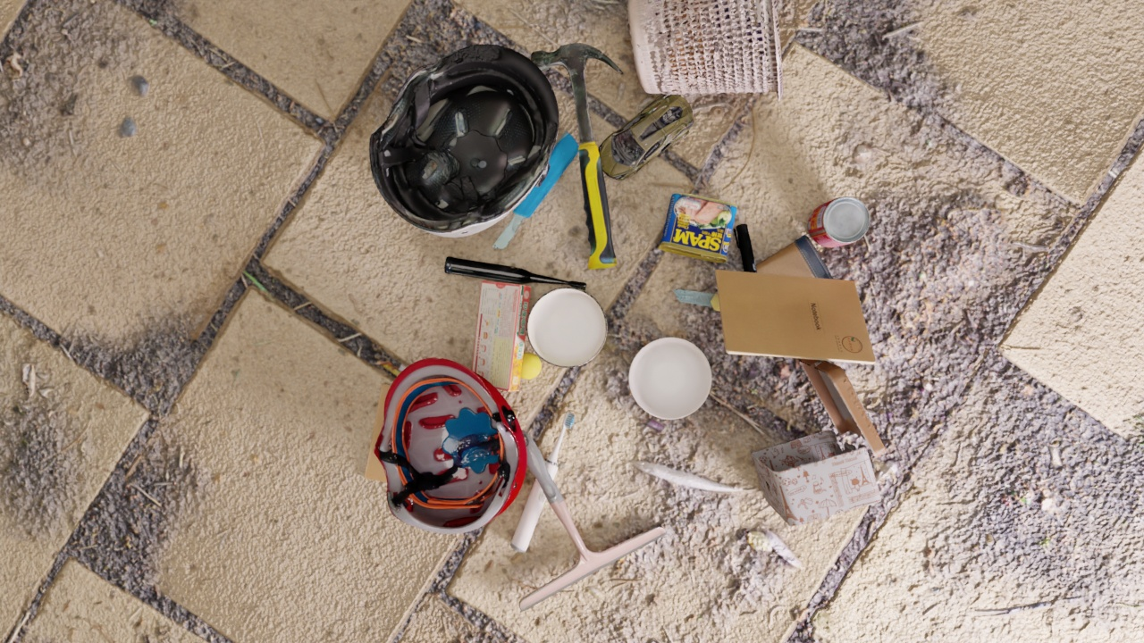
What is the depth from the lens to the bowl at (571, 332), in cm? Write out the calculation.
Edge pixels: (527, 327), (606, 327)
Actual size across the line of sight ≈ 11.7 cm
Apparent size = 606 - 527 = 79 px
Focal length ≈ 820 px
Depth = focal length * actual size / apparent size = 820 * 11.7 / 79 = 121.4 cm
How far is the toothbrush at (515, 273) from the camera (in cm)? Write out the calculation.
Edge pixels: (444, 264), (586, 286)
Actual size across the line of sight ≈ 21.5 cm
Apparent size = sqrt((586 - 444)^2 + (286 - 264)^2) = 144 px
Depth = focal length * actual size / apparent size = 820 * 21.5 / 144 = 122.4 cm
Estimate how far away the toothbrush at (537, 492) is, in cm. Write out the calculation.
Edge pixels: (570, 412), (518, 551)
Actual size across the line of sight ≈ 22.3 cm
Apparent size = sqrt((570 - 518)^2 + (551 - 412)^2) = 148 px
Depth = focal length * actual size / apparent size = 820 * 22.3 / 148 = 123.6 cm
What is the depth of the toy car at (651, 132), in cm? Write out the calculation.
Edge pixels: (602, 168), (688, 102)
Actual size across the line of sight ≈ 16.0 cm
Apparent size = sqrt((688 - 602)^2 + (168 - 102)^2) = 108 px
Depth = focal length * actual size / apparent size = 820 * 16.0 / 108 = 121.5 cm
